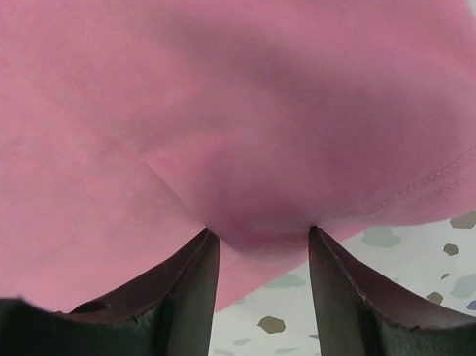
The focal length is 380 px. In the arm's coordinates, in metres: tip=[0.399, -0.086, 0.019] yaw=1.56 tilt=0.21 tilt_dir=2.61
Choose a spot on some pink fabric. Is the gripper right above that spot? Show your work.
Pink fabric: at (145, 95)
Spot straight below the gripper: (262, 234)
Error right in the picture ≈ -0.035 m
Error up in the picture ≈ 0.058 m
Picture right, in the arm's axes = (cos(yaw), sin(yaw)) = (cos(1.56), sin(1.56)) = (0.011, 1.000)
Picture up, in the arm's axes = (-sin(yaw), cos(yaw)) = (-1.000, 0.011)
Move = error right × picture right + error up × picture up = -0.035 × (0.011, 1.000) + 0.058 × (-1.000, 0.011) = (-0.058, -0.034) m
New position = tip + move = (0.399, -0.086) + (-0.058, -0.034) = (0.341, -0.120) m
Distance to move = √((-0.058)² + (-0.034)²) = 0.067 m
Lined up (within 0.02 m)? 0.067 ≥ 0.02, so no
